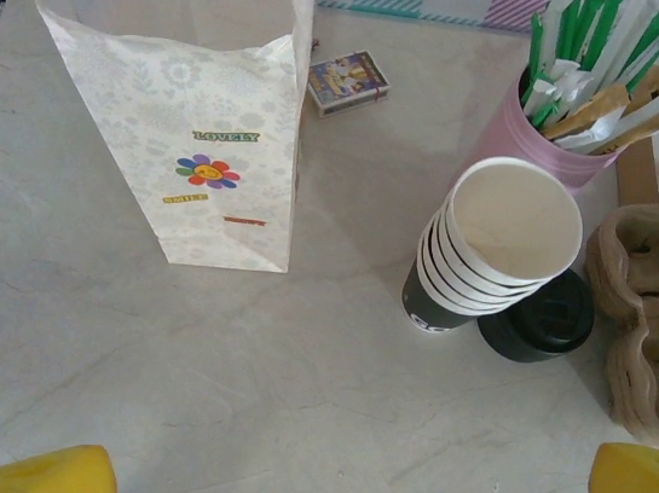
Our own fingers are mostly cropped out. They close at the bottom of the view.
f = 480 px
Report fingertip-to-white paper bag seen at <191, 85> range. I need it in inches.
8.2 inches
